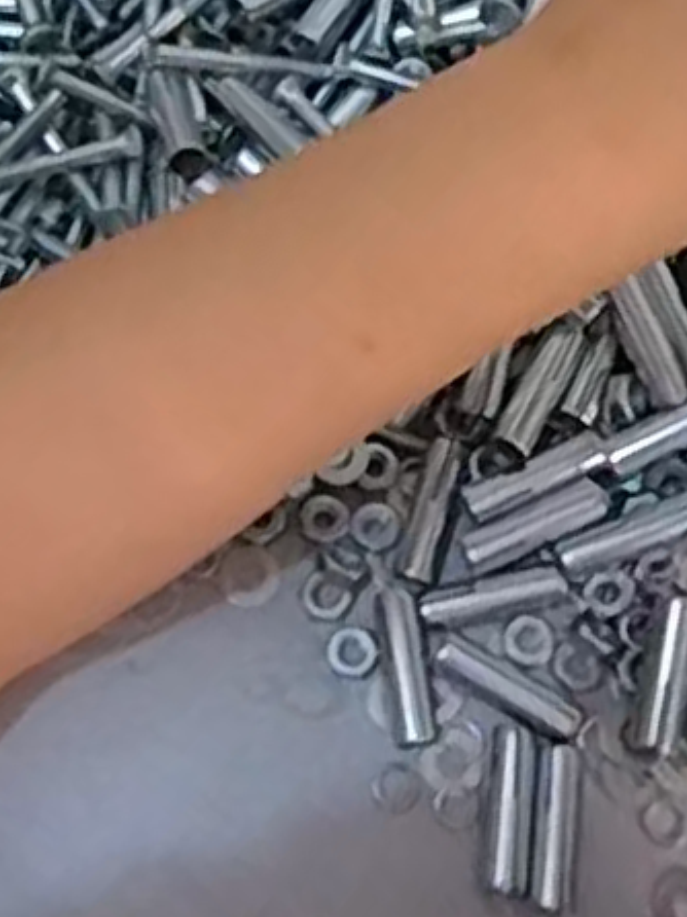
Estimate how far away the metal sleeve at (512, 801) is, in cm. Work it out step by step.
Edges: (513, 724), (503, 897)
Real size ≈ 4.3 cm
Apparent size = √((513 − 503)² + (897 − 724)²) = 173 px
Focal length ≈ 1320 px
Depth = focal length × real size ÷ apparent size = 1320 × 4.3 ÷ 173 = 32.8 cm
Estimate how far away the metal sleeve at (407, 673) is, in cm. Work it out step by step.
Edges: (395, 579), (416, 747)
Real size ≈ 4.4 cm
Apparent size = √((416 − 395)² + (747 − 579)²) = 169 px
Depth = focal length × real size ÷ apparent size = 1320 × 4.4 ÷ 169 = 34.4 cm
